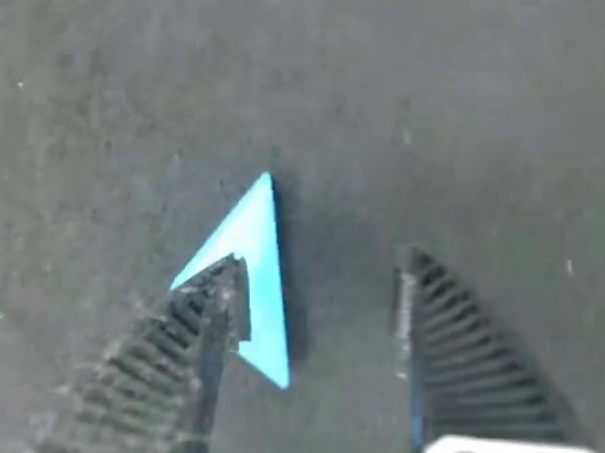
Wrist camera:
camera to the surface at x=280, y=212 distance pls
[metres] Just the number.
0.141

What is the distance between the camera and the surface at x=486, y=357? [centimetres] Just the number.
9.9

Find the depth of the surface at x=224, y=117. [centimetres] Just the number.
13.5

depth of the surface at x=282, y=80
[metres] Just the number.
0.134

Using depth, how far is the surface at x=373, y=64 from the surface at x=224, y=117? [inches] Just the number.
1.4

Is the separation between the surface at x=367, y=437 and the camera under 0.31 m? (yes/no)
Yes

